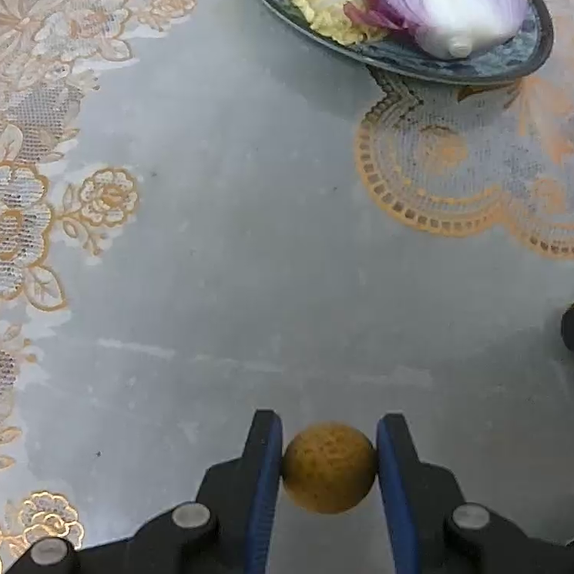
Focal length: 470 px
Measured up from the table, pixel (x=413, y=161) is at 0 centimeters.
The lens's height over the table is 16 centimeters.
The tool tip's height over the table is 3 centimeters.
